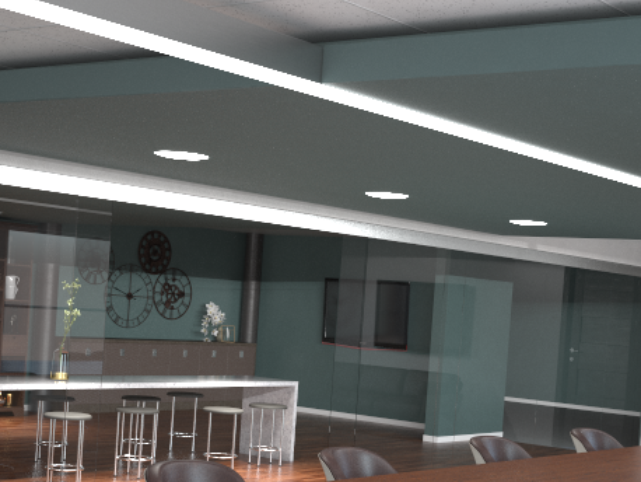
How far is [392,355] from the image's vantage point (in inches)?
354

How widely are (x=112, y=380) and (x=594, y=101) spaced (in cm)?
653

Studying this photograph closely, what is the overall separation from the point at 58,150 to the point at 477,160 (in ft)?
6.96

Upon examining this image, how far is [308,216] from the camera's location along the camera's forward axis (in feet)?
27.0

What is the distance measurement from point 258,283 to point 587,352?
5.83 meters

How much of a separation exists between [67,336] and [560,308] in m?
5.41

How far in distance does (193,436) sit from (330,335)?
15.0 ft

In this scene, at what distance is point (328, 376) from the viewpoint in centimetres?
1542

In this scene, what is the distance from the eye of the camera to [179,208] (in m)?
7.34

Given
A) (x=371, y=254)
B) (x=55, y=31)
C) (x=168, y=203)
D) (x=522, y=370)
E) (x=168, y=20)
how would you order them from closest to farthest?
(x=168, y=20) → (x=55, y=31) → (x=168, y=203) → (x=371, y=254) → (x=522, y=370)

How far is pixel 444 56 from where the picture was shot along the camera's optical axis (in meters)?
3.40

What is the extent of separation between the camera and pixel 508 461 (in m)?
5.79

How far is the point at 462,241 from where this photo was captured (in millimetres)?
9632

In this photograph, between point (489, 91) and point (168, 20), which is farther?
point (489, 91)

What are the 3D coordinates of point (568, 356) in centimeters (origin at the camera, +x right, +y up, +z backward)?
(224, -104, -1105)

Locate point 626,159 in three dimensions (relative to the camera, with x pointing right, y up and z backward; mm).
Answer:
(1178, 316, -4752)

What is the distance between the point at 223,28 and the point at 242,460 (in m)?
7.68

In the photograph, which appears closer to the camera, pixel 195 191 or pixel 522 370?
pixel 195 191

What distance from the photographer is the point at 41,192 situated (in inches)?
261

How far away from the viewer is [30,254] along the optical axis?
259 inches

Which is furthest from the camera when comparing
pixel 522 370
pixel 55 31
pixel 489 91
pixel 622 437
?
pixel 622 437

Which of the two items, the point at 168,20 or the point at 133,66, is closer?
the point at 168,20

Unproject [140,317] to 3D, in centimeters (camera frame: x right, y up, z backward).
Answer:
(-213, -92, -1494)
